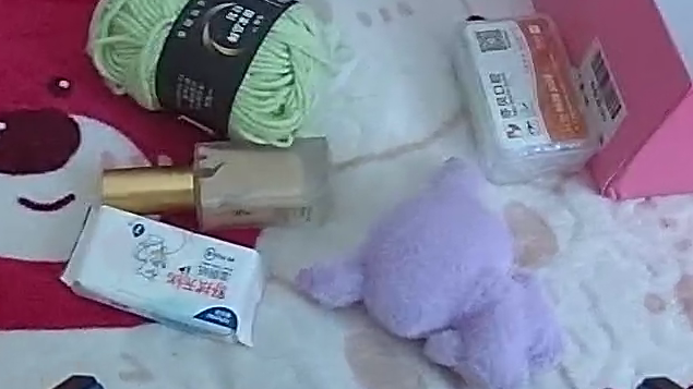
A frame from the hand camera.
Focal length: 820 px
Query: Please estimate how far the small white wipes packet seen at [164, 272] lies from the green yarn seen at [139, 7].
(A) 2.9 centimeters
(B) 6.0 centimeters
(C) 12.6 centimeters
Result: (C)
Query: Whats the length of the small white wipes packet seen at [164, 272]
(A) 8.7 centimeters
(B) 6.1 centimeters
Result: (A)
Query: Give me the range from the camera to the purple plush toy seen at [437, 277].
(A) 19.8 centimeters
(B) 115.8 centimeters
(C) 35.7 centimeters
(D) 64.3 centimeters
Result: (C)
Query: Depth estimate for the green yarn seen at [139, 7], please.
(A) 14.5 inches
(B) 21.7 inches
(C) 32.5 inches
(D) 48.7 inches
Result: (A)
